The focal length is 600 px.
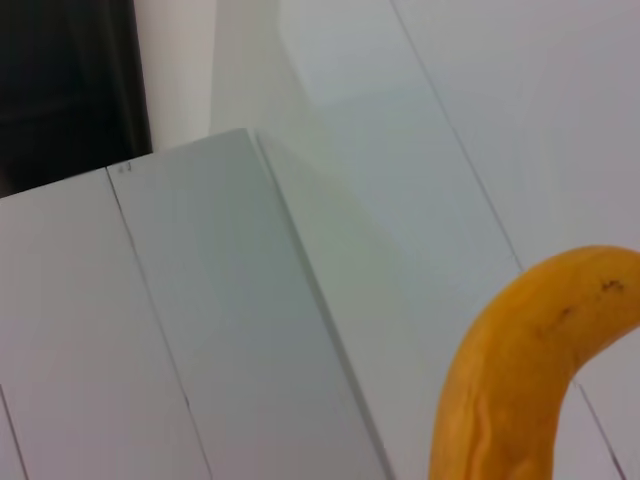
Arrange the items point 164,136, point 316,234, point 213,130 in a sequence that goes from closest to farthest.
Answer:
point 316,234
point 213,130
point 164,136

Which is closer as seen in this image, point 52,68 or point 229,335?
point 229,335

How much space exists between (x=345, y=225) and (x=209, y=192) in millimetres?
522

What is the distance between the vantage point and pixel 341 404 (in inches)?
56.31

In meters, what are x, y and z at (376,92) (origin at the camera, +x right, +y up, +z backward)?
(0.071, 0.216, -0.872)

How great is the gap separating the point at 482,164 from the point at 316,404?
89.8 cm

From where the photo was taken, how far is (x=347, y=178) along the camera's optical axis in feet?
3.541

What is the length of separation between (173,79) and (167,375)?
4.716 ft

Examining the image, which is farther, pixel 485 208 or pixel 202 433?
pixel 202 433

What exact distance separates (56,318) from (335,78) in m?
0.913

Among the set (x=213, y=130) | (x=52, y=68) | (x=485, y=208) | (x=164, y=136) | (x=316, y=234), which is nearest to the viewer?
(x=485, y=208)

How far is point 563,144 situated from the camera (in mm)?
565

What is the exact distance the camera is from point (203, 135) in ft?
7.243

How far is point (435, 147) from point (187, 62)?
153.1cm

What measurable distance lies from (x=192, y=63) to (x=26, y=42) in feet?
8.183

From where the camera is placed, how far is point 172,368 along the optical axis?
1.434m

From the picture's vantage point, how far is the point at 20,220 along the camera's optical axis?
1496 millimetres

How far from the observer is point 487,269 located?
0.751 metres

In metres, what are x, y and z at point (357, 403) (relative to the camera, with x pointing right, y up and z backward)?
(0.072, -0.381, -1.435)

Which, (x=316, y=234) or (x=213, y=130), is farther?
(x=213, y=130)

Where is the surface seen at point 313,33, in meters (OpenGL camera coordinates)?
(-0.023, 0.347, -1.011)

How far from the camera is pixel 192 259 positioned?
1506 millimetres

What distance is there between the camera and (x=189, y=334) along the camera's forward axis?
1.457 metres
